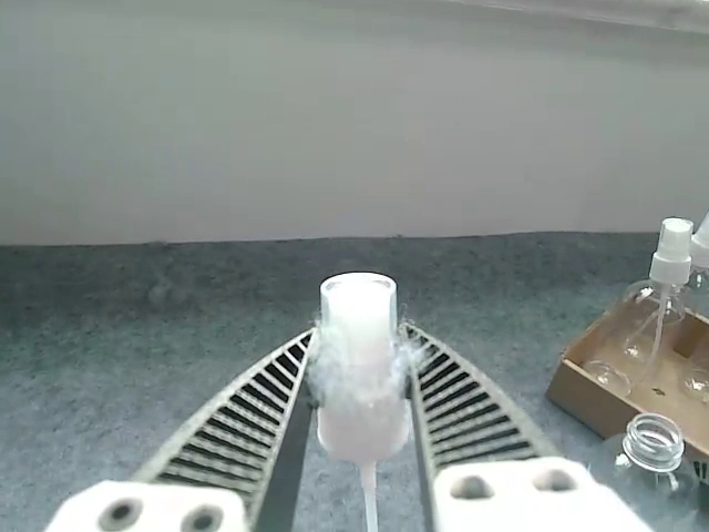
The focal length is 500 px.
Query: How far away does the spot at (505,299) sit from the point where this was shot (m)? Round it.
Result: approx. 0.48 meters
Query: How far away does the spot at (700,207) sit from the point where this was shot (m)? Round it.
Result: approx. 0.63 meters
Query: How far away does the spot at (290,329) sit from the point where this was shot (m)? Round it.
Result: approx. 0.41 meters
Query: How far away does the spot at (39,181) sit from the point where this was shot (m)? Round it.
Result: approx. 0.42 meters
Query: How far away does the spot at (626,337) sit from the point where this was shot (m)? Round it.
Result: approx. 0.45 meters
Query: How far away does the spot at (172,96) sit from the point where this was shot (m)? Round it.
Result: approx. 0.41 meters
